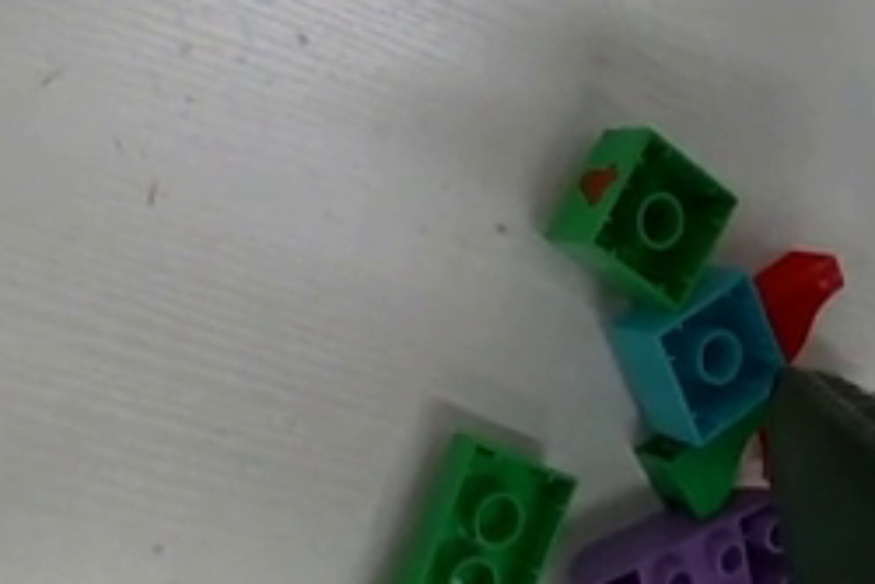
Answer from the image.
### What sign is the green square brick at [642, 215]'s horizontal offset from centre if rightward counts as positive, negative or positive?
positive

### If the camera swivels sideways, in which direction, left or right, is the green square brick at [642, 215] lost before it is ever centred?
left

